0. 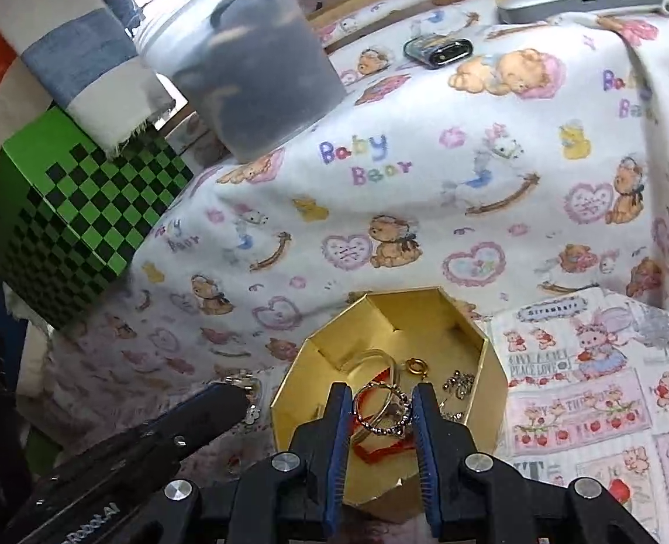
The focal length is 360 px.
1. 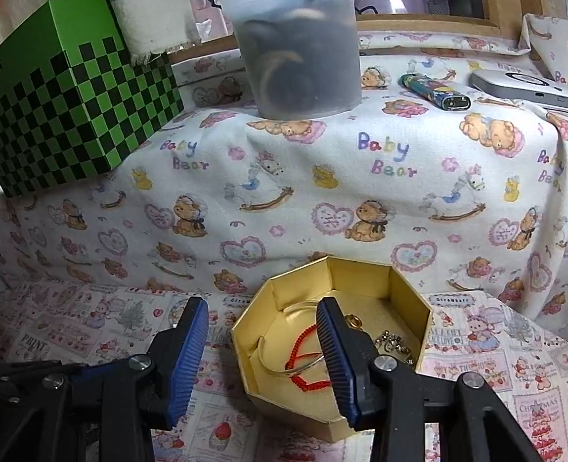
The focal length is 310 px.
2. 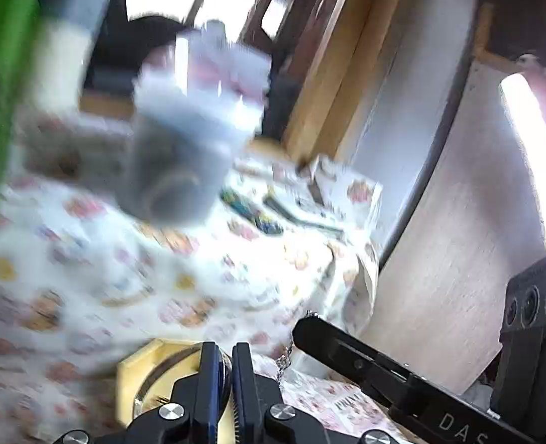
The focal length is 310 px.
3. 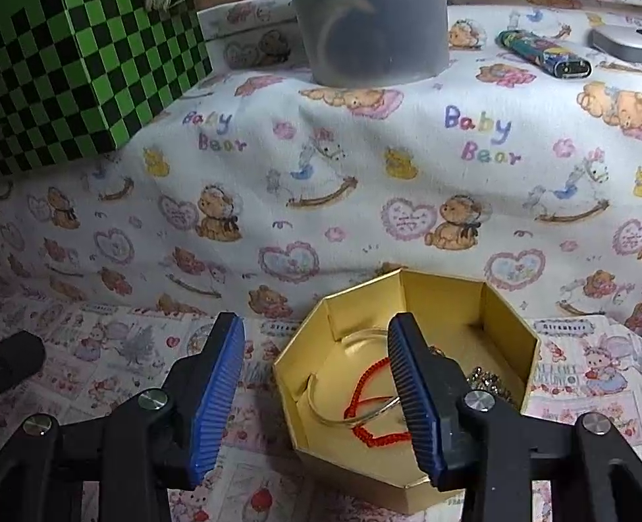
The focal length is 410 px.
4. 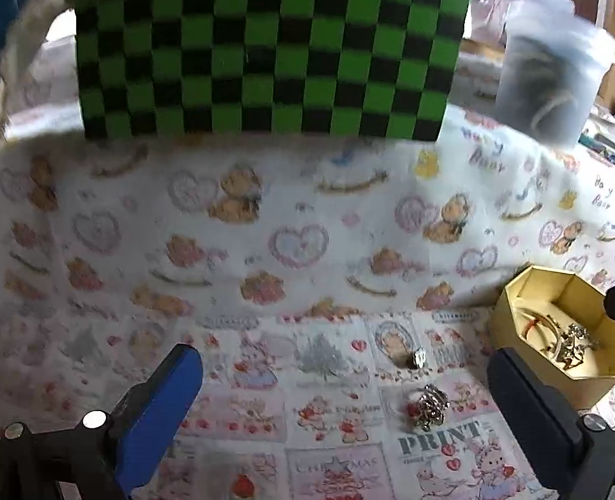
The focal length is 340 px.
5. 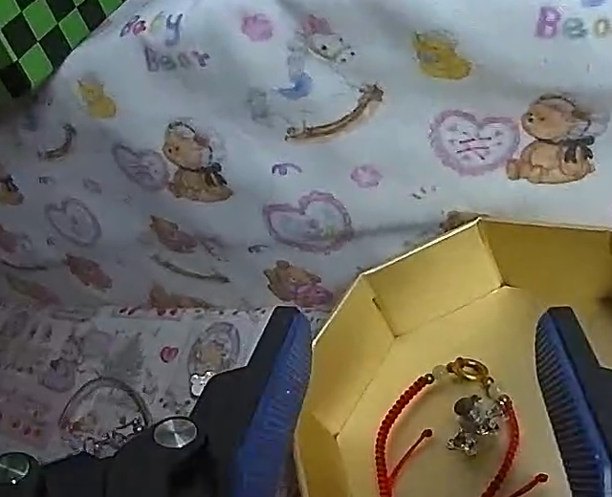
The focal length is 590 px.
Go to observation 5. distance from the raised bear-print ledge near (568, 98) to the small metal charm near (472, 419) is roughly 11 cm
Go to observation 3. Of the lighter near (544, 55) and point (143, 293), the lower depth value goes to the lighter near (544, 55).
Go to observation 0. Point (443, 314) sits 20 cm from the camera.
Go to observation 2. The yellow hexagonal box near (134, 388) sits 21 cm from the camera.
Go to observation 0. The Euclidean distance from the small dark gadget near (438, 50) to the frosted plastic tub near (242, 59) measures 9 cm.
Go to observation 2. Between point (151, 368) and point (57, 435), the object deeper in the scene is point (151, 368).
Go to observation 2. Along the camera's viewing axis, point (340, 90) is 44 cm out.
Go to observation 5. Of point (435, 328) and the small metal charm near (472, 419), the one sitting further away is point (435, 328).
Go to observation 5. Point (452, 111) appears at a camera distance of 18 cm.
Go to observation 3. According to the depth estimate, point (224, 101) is 20 cm from the camera.
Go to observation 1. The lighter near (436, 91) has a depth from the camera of 17 cm.
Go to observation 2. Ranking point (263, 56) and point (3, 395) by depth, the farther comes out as point (263, 56).
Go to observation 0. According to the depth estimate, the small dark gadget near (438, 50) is 14 cm from the camera.
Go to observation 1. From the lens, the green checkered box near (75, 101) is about 15 cm away.
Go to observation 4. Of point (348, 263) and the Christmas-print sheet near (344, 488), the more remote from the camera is point (348, 263).
